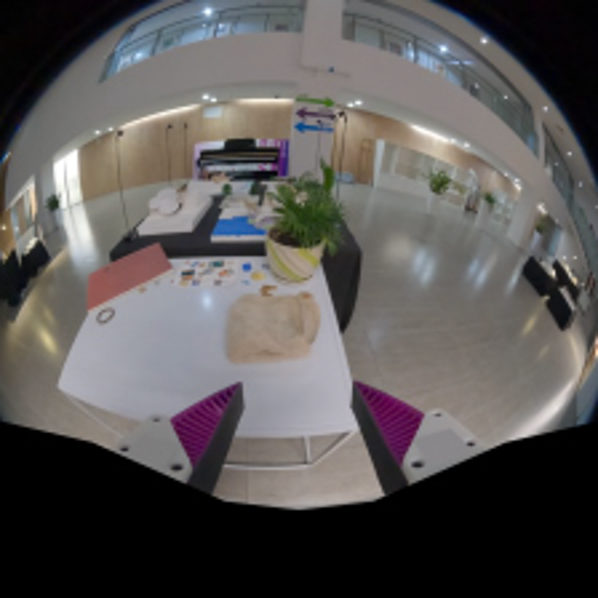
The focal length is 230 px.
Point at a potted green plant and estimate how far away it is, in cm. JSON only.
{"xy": [305, 220], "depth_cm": 59.5}
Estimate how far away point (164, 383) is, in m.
0.436
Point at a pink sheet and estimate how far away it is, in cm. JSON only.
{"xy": [126, 276], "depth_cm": 68.2}
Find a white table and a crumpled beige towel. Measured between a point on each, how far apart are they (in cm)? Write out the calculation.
White table: pixel (188, 348), depth ≈ 51.7 cm
Crumpled beige towel: pixel (273, 327), depth ≈ 56.6 cm
Difference in the image plane ≈ 21.5 cm
Depth difference = 56.6 - 51.7 = 4.9 cm
Distance = √(difference in the image plane² + depth difference²) = √(21.5² + 4.9²) = 22.1 cm
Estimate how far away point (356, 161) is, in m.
5.050
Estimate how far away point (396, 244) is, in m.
2.920
